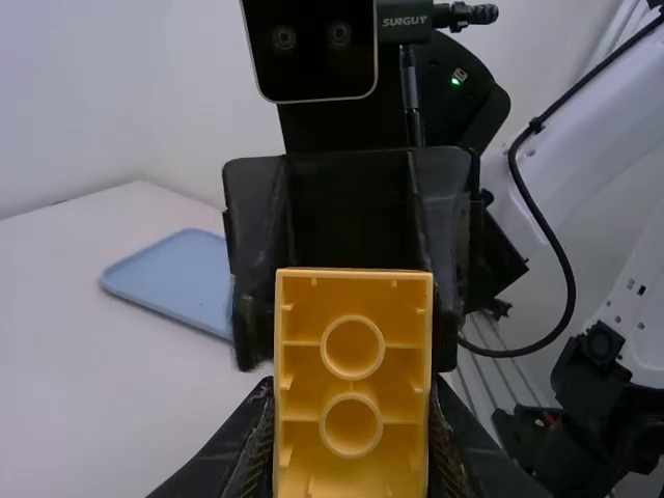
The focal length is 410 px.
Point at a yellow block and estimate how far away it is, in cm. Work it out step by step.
Pixel: (351, 327)
Edge pixels: (275, 383), (430, 384)
Span in the image = √((430 - 275)² + (384 - 383)²) = 155 px
Physical span ≈ 3.2 cm
Distance from the camera = focal length × physical span / span in the image = 410 × 3.2 / 155 = 8.5 cm
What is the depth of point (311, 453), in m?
0.086
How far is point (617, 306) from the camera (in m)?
0.331
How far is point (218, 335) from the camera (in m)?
0.487
